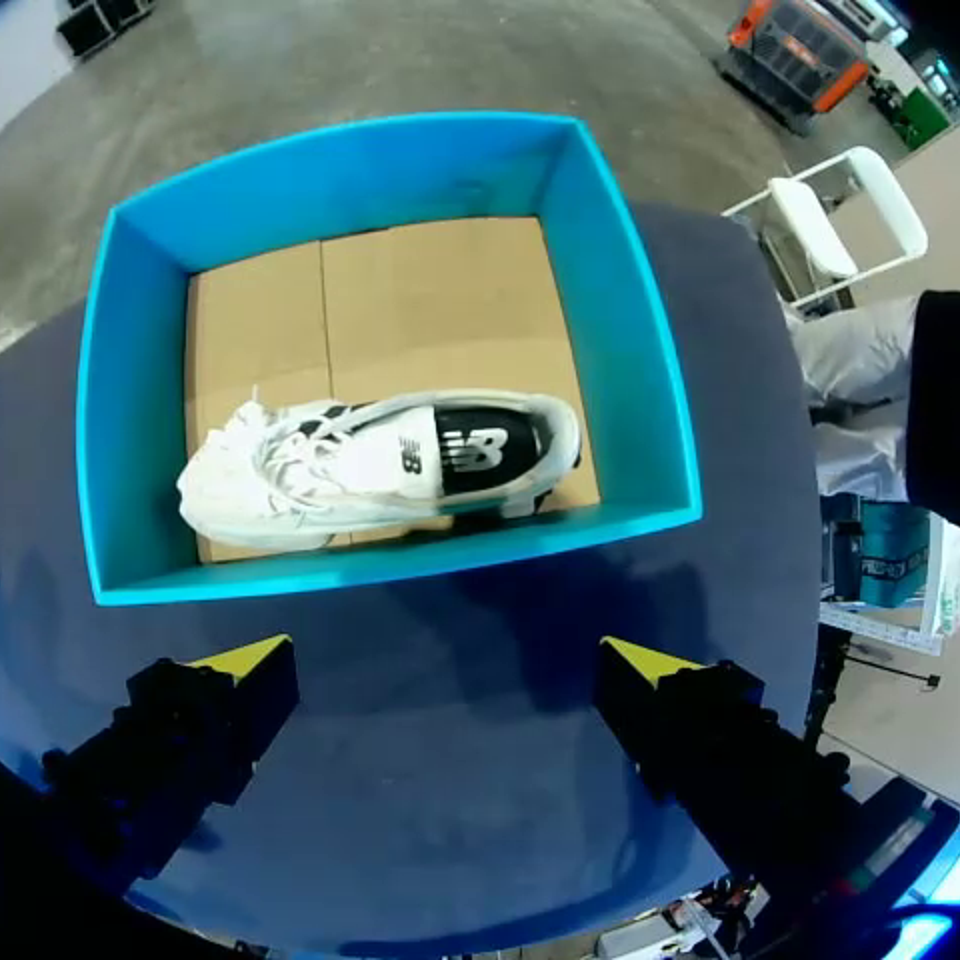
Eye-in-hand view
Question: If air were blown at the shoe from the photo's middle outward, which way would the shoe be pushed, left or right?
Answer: Left.

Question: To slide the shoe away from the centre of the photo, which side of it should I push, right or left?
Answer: Right.

